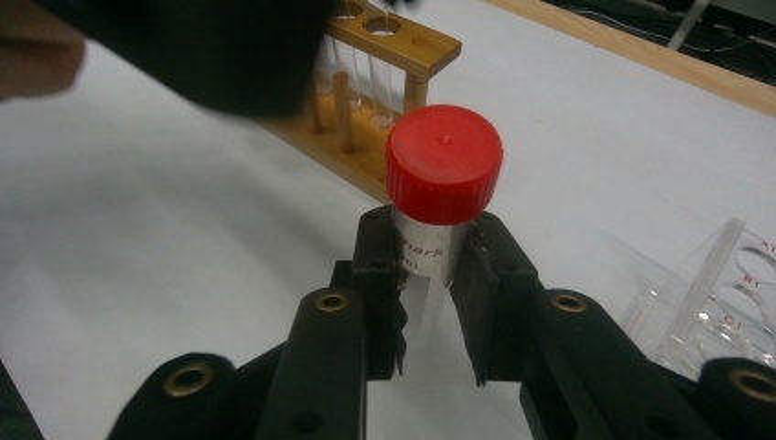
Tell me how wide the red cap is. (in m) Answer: 0.018 m.
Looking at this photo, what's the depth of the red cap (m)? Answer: 0.062 m.
